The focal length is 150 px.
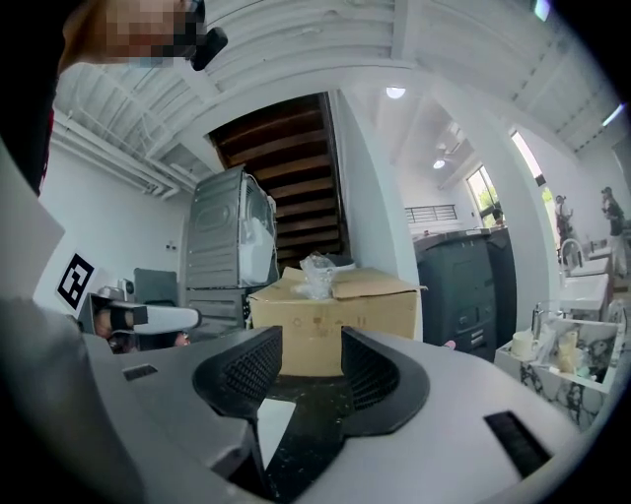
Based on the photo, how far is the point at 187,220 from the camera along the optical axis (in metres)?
2.103

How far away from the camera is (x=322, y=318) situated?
40.1cm

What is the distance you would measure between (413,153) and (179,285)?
4.653 meters

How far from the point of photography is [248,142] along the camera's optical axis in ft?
4.418

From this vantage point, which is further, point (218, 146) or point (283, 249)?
point (283, 249)

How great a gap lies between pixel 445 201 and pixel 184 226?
535.6 centimetres

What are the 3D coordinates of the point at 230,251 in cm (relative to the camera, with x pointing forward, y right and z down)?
(80.6, -49.3, 0.1)

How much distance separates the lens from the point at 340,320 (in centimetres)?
39.2

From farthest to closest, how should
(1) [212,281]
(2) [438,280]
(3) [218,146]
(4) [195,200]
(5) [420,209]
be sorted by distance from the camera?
(5) [420,209], (3) [218,146], (4) [195,200], (1) [212,281], (2) [438,280]

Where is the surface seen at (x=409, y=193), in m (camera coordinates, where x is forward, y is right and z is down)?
(2.914, 2.158, -1.317)

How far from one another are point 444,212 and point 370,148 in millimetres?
3433

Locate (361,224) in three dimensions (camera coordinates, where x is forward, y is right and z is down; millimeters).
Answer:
(1345, 439, -248)

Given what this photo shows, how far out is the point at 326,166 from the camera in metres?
1.571

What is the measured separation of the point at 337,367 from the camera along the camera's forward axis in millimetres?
388

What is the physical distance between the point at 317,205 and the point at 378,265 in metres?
1.300

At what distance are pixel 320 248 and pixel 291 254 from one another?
52.0 cm

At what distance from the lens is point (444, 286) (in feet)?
2.134

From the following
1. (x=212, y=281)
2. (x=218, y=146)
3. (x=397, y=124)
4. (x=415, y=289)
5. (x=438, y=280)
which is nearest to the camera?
(x=415, y=289)

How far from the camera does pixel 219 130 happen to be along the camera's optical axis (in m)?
1.205

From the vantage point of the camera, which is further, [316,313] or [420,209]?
[420,209]

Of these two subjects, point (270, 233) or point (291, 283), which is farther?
point (270, 233)

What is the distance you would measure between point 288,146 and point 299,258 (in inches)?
66.61

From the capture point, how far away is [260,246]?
3.205ft
